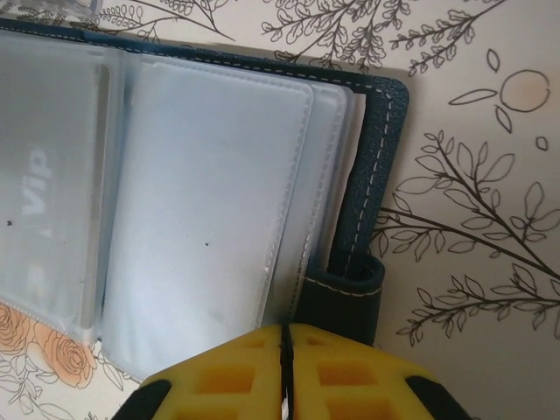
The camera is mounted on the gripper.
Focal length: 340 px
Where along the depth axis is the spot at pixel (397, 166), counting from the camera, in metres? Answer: 0.083 m
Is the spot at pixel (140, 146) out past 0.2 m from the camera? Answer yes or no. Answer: no
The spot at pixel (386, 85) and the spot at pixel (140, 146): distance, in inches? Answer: 2.7 in
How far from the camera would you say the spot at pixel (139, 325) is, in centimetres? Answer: 10.7 cm
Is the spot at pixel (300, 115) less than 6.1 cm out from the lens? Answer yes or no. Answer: no
